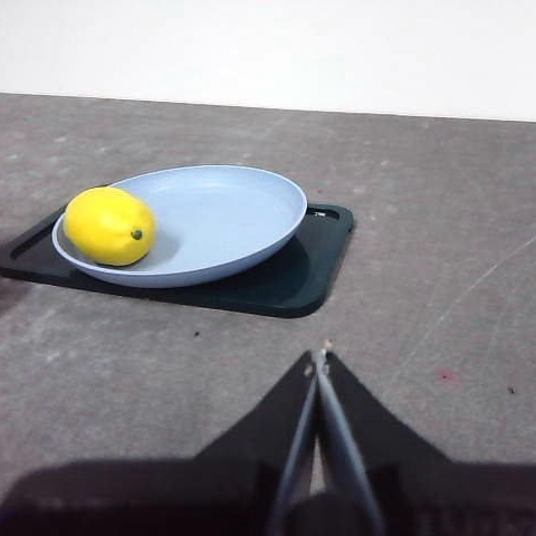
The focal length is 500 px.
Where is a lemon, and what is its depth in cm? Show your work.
Pixel: (109, 223)
Edge pixels: (70, 202), (149, 249)
Span in the image = √((149 − 70)² + (249 − 202)²) = 92 px
True span ≈ 6.5 cm
Depth = focal length × true span / span in the image = 500 × 6.5 / 92 = 35.3 cm
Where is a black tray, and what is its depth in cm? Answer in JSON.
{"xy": [288, 287], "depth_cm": 36.5}
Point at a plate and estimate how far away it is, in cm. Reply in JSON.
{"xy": [223, 217], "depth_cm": 45.0}
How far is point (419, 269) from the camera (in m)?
0.395
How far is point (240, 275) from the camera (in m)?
0.381
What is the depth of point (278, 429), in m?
0.089
